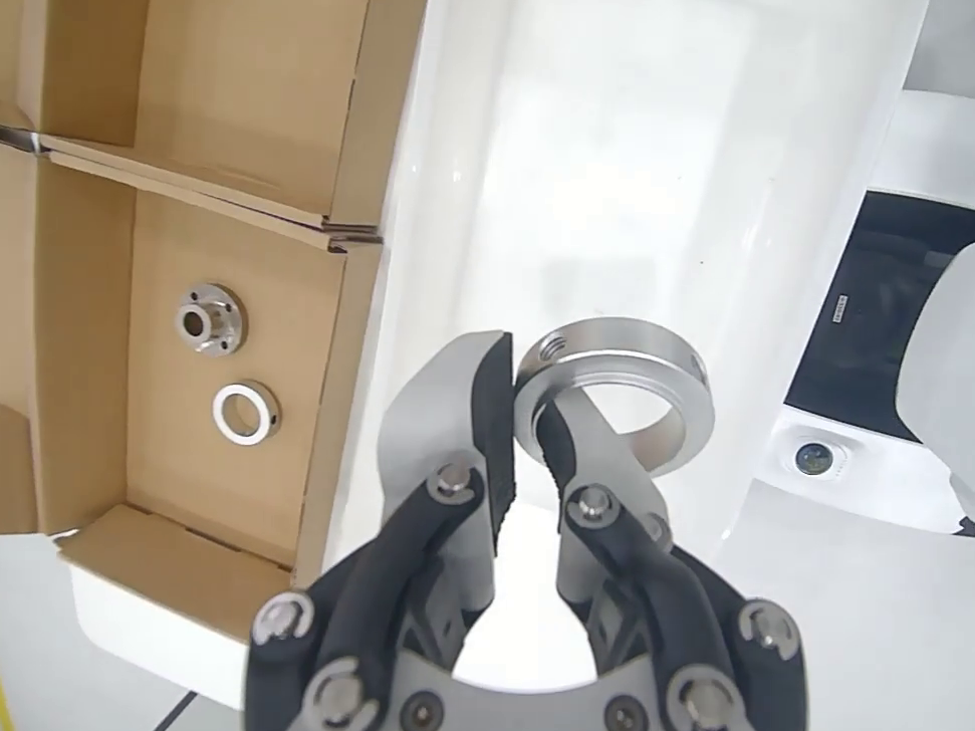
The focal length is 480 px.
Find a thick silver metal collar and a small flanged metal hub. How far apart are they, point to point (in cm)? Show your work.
Thick silver metal collar: at (629, 338), depth ≈ 11.7 cm
Small flanged metal hub: at (211, 320), depth ≈ 34.5 cm
Offset across the image ≈ 25.6 cm
Depth offset = 34.5 - 11.7 = 22.8 cm
Distance = sqrt(offset across the image^2 + depth offset^2) = sqrt(25.6^2 + 22.8^2) = 34.3 cm
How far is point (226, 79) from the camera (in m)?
0.317
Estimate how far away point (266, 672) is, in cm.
6.4
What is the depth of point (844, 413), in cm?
41.9
